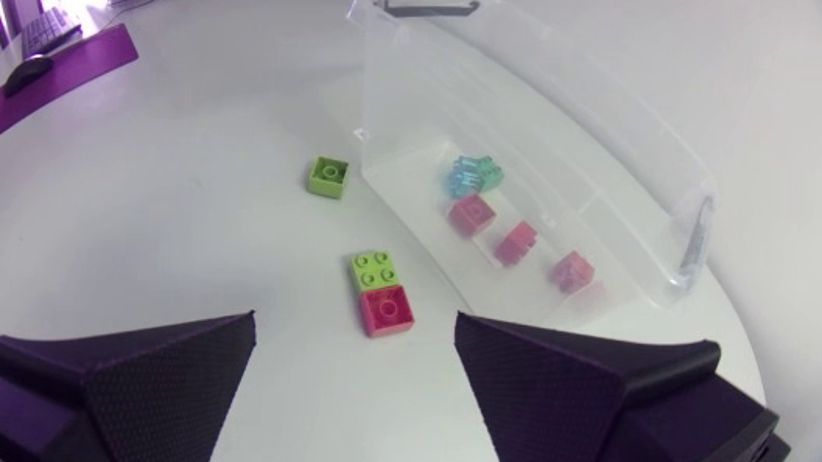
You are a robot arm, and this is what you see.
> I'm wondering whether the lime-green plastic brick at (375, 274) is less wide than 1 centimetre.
No.
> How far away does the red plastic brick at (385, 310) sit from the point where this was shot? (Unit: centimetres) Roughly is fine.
The red plastic brick at (385, 310) sits about 26 centimetres away.
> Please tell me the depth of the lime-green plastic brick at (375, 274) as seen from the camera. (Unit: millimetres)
The lime-green plastic brick at (375, 274) sits about 271 millimetres away.
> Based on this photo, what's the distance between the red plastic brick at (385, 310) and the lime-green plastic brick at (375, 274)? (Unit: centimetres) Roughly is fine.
~3 centimetres
